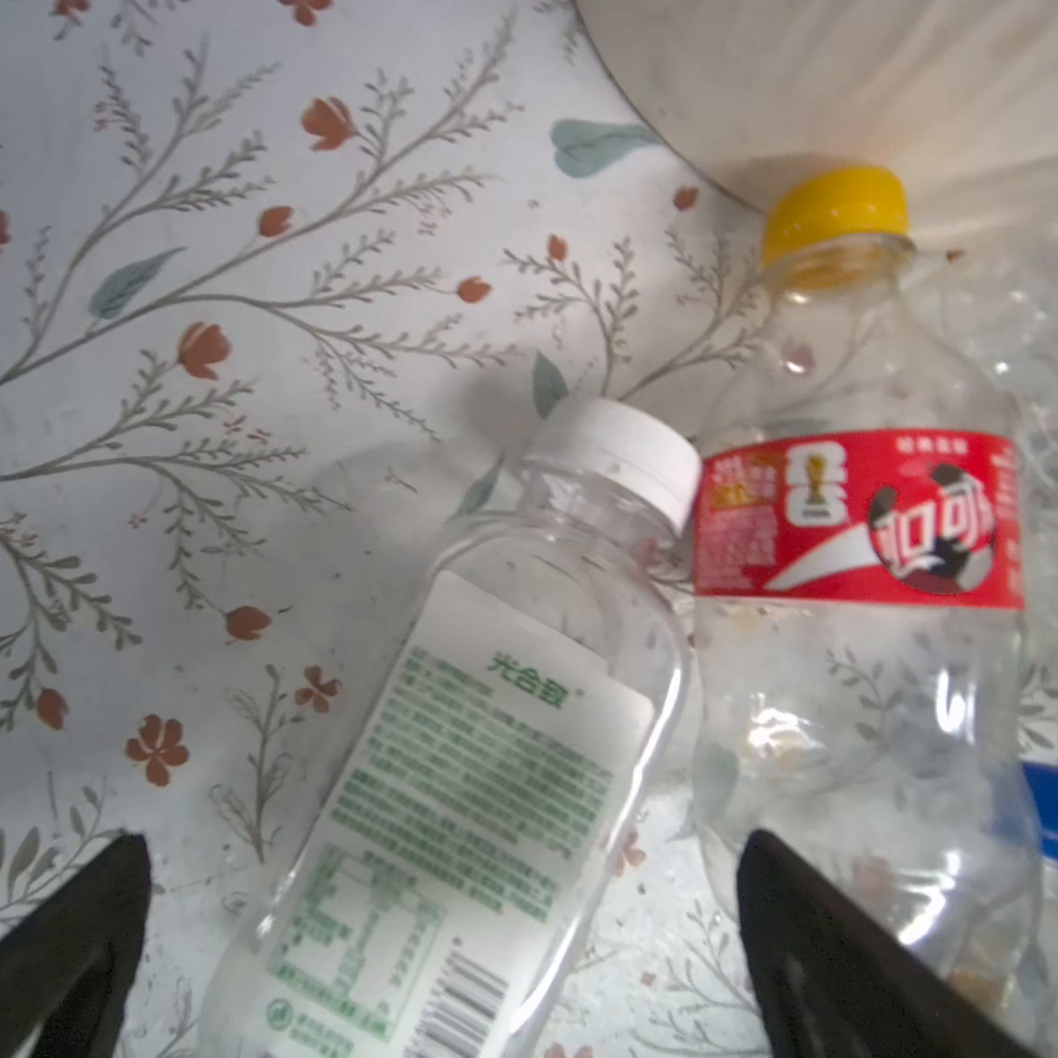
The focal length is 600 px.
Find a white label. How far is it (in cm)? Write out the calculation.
Location: (478, 799)
Endpoints: (326, 805), (570, 922)
Size in pixels = √((570 - 326)² + (922 - 805)²) = 271 px
Physical size ≈ 5.5 cm
Depth = focal length × physical size / size in pixels = 600 × 5.5 / 271 = 12.2 cm
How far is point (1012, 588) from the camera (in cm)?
11.1
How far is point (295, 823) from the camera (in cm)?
16.1
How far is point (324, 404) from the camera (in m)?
0.171
